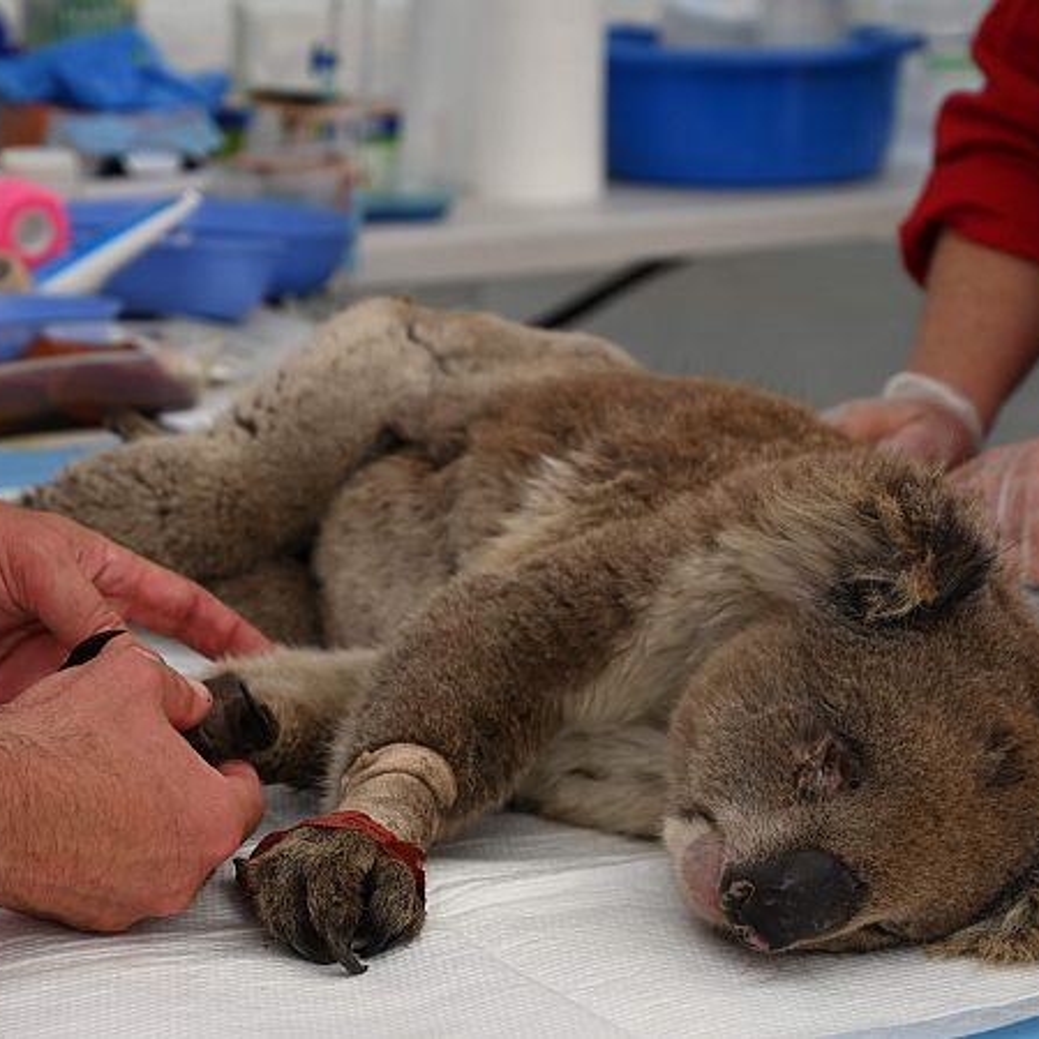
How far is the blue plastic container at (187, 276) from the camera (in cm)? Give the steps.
Edges: (104, 286), (268, 297)
Real size ≈ 22.3 cm
Size in the image = √((268 − 104)² + (297 − 286)²) = 164 px
Focal length ≈ 2130 px
Depth = focal length × real size ÷ size in the image = 2130 × 22.3 ÷ 164 = 289.6 cm
